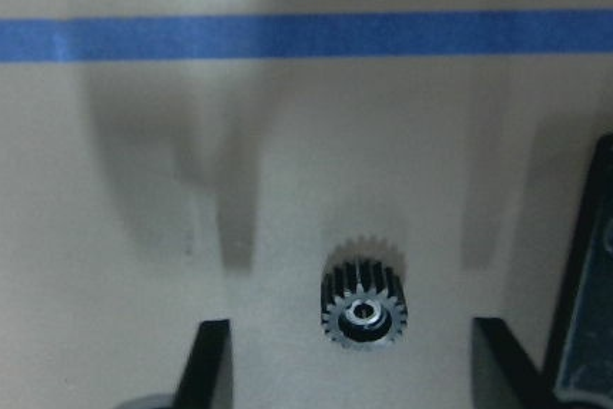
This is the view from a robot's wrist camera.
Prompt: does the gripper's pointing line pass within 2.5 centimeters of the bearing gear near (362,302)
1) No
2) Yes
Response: 2

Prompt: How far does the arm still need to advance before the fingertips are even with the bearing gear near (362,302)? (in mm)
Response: 8 millimeters

